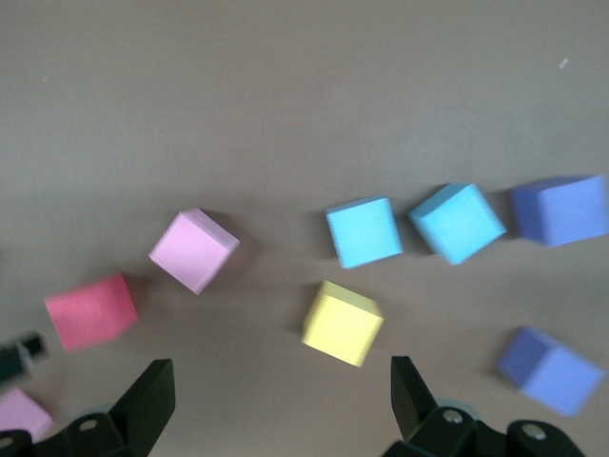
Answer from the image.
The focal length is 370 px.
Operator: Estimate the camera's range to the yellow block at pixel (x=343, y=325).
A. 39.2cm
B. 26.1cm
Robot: A
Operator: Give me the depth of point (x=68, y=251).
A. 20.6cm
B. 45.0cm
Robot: B
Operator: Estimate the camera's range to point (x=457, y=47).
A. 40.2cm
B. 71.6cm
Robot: A
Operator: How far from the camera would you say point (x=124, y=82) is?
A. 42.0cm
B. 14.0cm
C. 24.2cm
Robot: A
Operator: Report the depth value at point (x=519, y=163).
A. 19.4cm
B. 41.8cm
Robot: B
